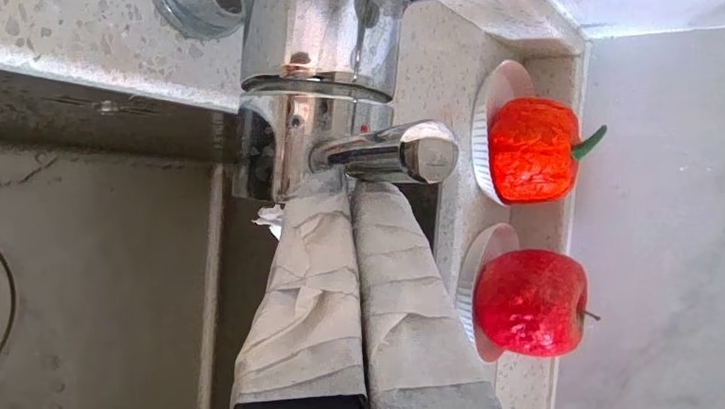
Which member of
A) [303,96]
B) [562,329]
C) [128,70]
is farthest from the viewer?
[562,329]

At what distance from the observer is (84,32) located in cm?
21.2

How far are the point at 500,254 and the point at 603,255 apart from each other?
8.8 centimetres

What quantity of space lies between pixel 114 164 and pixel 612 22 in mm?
378

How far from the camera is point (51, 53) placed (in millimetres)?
202

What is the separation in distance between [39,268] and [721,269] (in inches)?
19.28

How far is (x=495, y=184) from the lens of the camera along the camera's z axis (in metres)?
0.478

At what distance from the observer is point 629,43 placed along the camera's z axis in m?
0.503

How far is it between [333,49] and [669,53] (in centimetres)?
39.2

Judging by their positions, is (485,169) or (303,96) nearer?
(303,96)

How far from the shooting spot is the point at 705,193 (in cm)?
48.4

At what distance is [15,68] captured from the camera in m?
0.193

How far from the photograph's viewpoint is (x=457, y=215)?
1.532ft

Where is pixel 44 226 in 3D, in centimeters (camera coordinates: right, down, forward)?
(-22.6, 1.6, 41.6)

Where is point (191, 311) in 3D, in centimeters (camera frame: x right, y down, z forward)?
(-15.3, 9.4, 53.5)

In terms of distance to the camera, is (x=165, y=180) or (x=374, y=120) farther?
(x=165, y=180)

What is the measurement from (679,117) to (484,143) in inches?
5.87

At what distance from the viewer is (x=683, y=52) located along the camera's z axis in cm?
48.8

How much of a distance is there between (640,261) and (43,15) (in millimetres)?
455

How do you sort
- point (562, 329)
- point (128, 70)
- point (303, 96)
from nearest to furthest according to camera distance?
point (303, 96) → point (128, 70) → point (562, 329)

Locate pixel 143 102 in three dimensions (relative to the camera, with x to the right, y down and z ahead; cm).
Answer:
(-9.3, -4.3, 25.3)

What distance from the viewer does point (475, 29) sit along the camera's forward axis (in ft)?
1.433

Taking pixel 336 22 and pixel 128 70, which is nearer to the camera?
pixel 336 22
